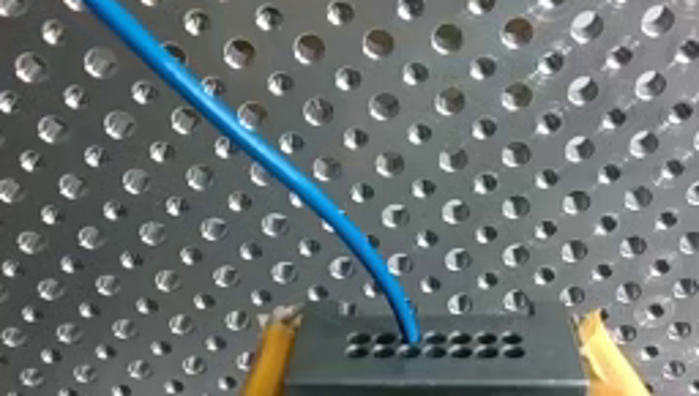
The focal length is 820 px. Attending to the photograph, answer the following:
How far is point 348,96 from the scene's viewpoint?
0.822 feet

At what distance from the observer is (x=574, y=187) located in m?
0.264

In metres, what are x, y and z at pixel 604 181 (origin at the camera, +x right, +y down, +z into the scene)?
(0.083, -0.005, 0.263)

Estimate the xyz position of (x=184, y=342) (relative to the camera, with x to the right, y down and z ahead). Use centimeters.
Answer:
(-6.0, 5.3, 30.6)

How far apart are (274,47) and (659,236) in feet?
0.469

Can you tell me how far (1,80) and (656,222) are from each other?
0.210 meters

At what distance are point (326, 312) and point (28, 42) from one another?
15.9 cm

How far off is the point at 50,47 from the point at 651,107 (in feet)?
0.585

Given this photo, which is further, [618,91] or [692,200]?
[692,200]

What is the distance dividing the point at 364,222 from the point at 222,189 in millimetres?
47

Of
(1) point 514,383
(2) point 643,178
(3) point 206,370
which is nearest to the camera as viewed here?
(1) point 514,383

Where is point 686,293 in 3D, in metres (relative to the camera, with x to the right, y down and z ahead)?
(0.122, 0.034, 0.288)

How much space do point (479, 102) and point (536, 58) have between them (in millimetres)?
21

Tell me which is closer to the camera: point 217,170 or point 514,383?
point 514,383

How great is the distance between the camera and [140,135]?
0.854ft

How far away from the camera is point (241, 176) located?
0.267 meters

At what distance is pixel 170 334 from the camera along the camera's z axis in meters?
0.304

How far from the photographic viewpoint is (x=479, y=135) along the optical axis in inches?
10.11

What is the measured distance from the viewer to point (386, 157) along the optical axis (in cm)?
26.5

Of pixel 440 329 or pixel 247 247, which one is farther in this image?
pixel 247 247

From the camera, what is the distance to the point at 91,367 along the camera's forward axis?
31.8 cm

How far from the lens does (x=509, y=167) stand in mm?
261

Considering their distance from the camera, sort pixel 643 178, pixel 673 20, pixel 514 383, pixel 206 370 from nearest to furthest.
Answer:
pixel 514 383, pixel 673 20, pixel 643 178, pixel 206 370
